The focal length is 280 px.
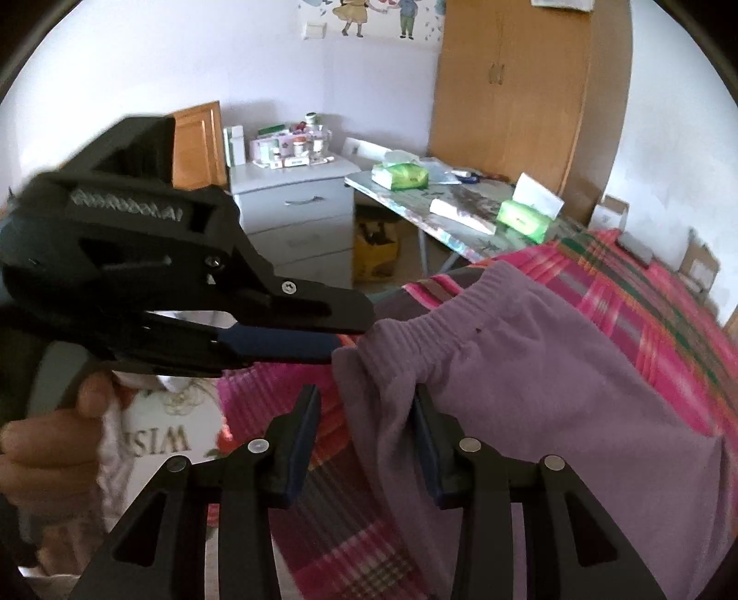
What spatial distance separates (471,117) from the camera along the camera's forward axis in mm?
1002

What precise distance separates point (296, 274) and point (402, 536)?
3.185 feet

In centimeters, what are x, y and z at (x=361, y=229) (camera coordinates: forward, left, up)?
(118.6, 2.5, 37.9)

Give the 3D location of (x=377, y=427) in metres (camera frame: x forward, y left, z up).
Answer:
(0.111, -0.004, -0.045)

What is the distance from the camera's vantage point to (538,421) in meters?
0.11

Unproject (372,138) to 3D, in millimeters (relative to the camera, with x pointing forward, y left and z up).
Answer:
(1207, -26, 883)

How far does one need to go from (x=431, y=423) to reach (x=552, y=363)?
3.45 inches

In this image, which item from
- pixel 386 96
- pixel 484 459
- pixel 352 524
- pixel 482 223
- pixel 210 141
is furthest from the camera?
pixel 386 96

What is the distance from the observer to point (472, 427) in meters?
0.11

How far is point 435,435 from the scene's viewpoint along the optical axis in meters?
0.08

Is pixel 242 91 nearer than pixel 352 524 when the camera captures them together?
No

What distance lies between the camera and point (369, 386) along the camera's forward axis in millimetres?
118

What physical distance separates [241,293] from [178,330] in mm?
56

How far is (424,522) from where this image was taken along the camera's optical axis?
87mm

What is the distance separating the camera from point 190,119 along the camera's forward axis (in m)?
0.67

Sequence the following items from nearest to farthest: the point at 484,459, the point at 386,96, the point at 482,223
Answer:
the point at 484,459 < the point at 482,223 < the point at 386,96

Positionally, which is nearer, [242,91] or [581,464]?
[581,464]

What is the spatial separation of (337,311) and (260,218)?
807mm

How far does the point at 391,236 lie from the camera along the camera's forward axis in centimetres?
121.6

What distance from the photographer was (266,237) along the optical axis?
84.0 cm

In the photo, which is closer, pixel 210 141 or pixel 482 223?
pixel 482 223

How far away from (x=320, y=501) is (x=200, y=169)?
1.14 m

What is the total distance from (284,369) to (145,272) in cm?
9.3
